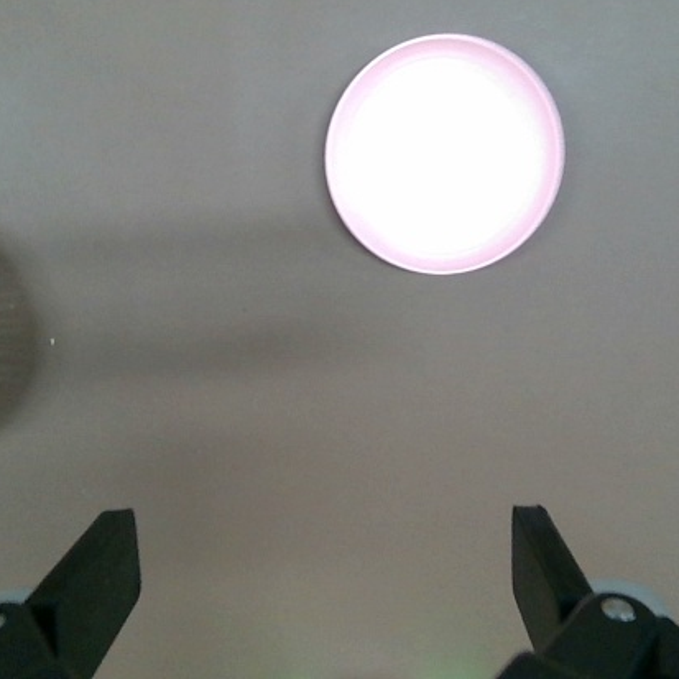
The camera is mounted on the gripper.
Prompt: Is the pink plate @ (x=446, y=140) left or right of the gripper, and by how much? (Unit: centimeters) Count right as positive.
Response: 8

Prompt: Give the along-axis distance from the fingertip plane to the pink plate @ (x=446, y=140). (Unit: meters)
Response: 0.39

